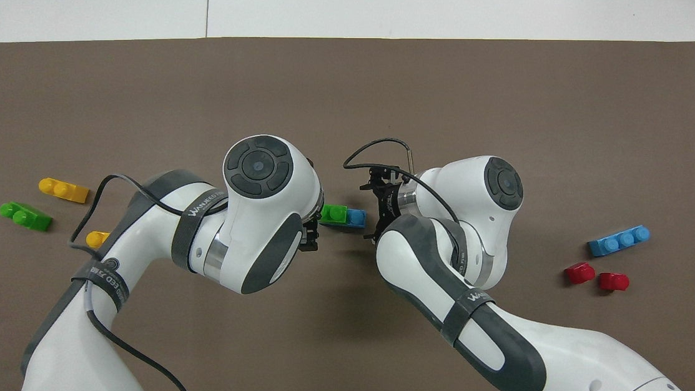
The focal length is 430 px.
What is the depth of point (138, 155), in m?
0.876
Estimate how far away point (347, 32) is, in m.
0.905
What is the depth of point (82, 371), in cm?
34.9
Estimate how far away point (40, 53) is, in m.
0.914
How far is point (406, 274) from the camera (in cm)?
49.0
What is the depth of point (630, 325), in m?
0.839
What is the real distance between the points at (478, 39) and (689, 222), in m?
0.563
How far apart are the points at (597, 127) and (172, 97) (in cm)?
87.8
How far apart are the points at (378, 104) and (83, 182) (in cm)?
62.2
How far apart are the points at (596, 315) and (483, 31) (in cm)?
62.6
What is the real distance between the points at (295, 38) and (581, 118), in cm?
61.8
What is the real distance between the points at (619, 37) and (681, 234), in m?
0.429
